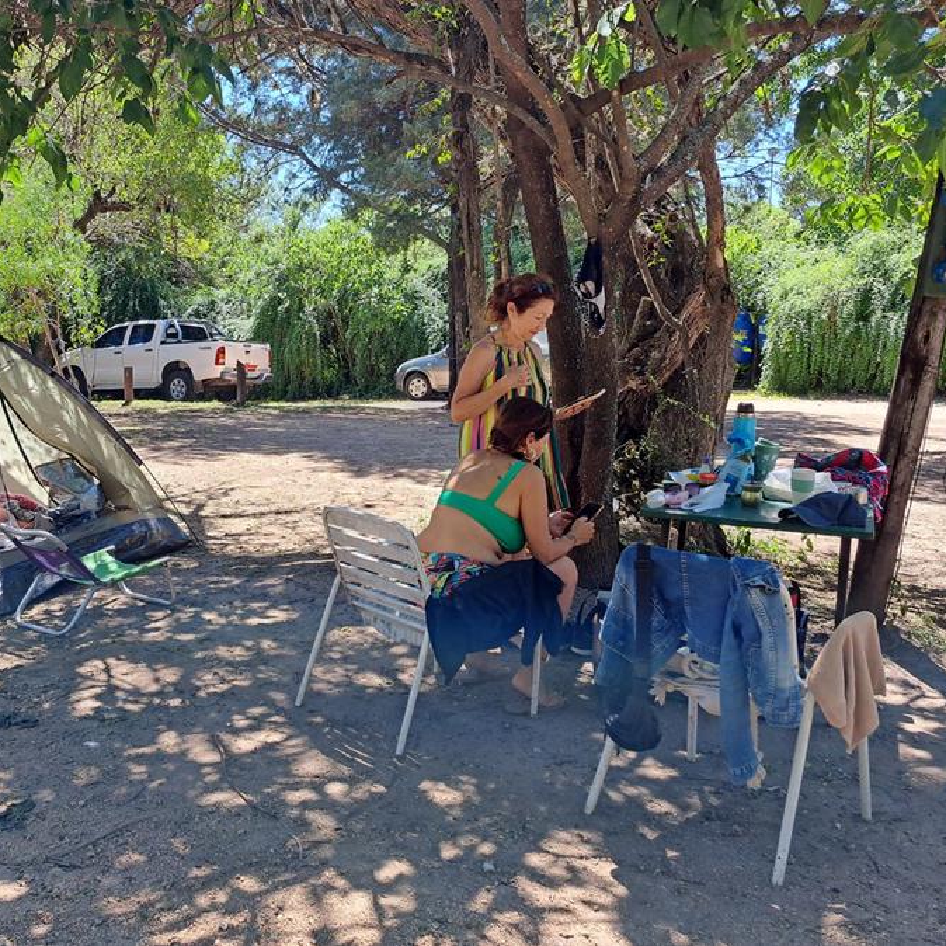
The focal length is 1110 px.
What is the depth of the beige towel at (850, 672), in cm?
294.9
